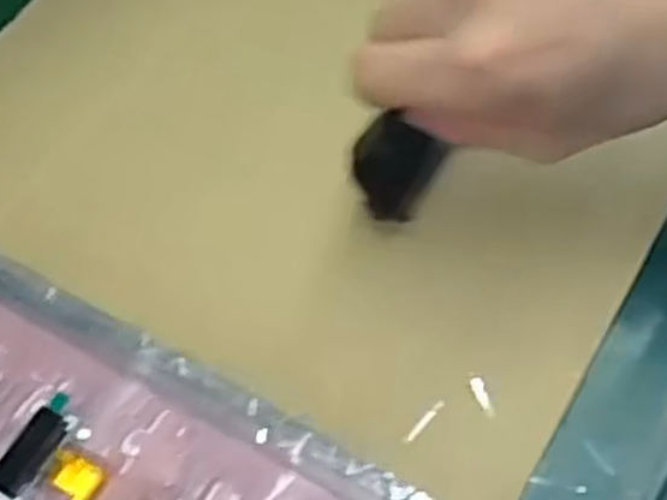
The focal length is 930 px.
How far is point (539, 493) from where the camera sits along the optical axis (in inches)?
13.47

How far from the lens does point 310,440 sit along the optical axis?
1.053ft

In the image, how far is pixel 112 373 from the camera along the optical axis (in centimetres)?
33.9

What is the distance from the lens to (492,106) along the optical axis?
28.2 centimetres

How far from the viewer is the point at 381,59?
30.3 cm

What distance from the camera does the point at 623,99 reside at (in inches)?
11.43

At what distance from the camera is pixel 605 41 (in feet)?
0.908

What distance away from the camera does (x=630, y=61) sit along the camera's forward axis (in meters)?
0.282
